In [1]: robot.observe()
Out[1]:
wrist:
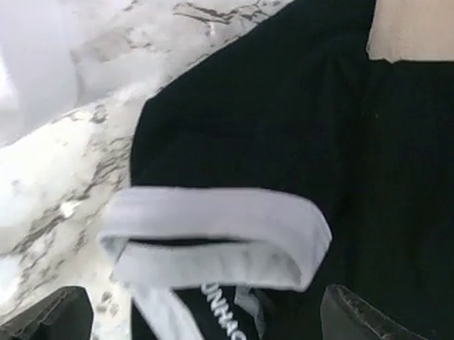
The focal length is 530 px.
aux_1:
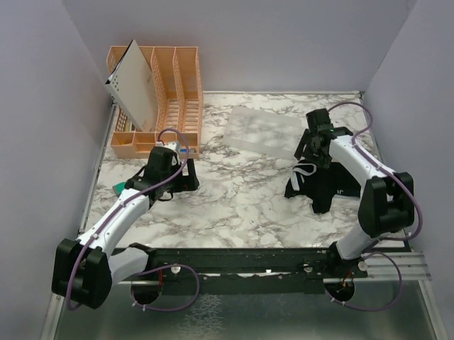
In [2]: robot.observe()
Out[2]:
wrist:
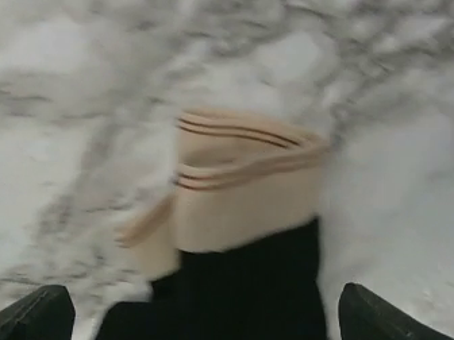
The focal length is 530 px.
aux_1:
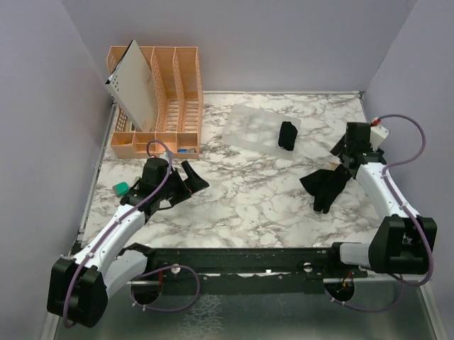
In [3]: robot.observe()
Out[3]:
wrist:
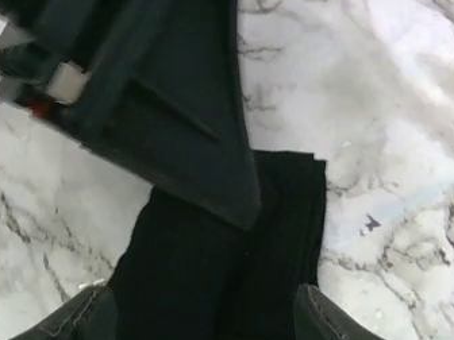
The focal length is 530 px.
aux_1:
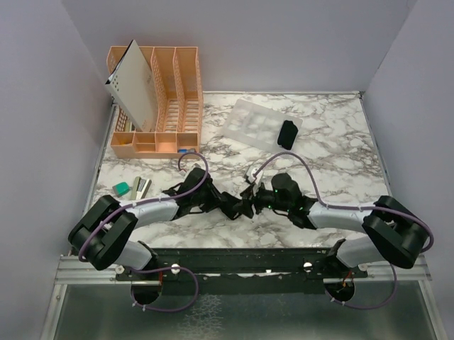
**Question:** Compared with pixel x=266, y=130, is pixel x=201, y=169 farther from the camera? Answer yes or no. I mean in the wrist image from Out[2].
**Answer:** no

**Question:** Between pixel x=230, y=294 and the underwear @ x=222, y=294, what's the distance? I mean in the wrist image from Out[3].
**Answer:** Roughly 0.4 cm in a straight line.

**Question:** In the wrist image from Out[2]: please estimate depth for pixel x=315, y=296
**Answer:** I'd say 24.4 cm.

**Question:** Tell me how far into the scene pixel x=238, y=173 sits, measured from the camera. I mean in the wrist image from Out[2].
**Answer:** The camera is 20.1 cm from pixel x=238, y=173.

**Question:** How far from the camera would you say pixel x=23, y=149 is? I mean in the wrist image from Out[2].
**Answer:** The depth is 28.4 cm.

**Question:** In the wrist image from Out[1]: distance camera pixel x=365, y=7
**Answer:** It's roughly 18.3 cm from the lens.

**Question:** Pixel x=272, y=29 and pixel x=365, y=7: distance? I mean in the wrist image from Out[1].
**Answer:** Best guess: 3.2 cm.

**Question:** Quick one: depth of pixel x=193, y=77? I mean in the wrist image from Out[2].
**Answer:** About 28.0 cm.

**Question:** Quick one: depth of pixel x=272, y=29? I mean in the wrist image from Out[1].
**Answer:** Approximately 18.9 cm.

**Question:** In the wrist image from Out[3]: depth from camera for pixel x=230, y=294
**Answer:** Maybe 19.7 cm.

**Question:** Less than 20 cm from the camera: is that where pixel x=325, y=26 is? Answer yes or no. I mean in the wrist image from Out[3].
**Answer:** no

